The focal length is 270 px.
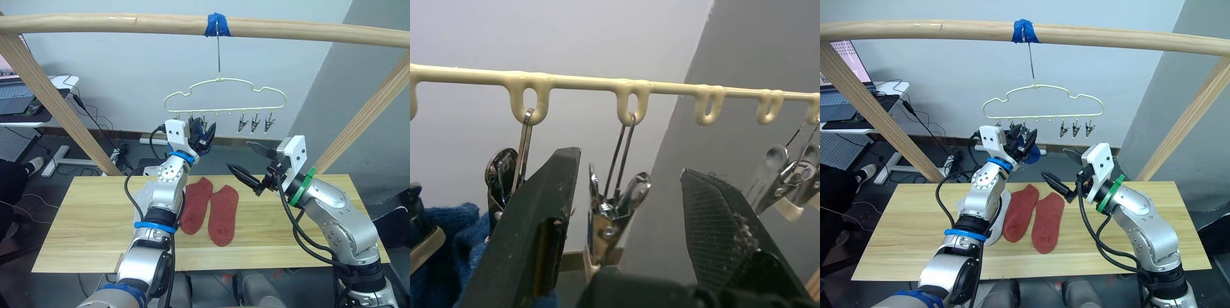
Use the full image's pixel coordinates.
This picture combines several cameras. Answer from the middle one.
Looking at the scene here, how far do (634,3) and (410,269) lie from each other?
59.9cm

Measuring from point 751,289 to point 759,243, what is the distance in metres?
0.011

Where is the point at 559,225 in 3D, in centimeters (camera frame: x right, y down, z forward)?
(-1.3, 1.7, 6.3)

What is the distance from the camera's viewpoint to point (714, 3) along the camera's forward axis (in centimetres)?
63.9

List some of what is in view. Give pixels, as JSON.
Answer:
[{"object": "small metal clip", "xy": [613, 218]}]

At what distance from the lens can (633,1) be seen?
1.865 ft

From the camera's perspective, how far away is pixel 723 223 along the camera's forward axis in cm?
7.4

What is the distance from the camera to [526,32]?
525 millimetres

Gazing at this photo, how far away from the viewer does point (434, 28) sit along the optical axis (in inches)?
18.32

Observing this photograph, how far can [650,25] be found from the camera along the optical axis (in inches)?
24.14

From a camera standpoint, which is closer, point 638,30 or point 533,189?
point 533,189

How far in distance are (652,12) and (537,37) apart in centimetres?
26.3

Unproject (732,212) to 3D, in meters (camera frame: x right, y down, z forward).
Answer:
(0.032, 0.016, 0.073)

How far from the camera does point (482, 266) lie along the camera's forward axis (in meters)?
0.054

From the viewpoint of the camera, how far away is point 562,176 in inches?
3.06

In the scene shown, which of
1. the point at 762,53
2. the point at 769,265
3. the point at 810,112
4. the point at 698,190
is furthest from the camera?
the point at 762,53

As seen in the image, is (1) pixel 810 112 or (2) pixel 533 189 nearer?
(2) pixel 533 189
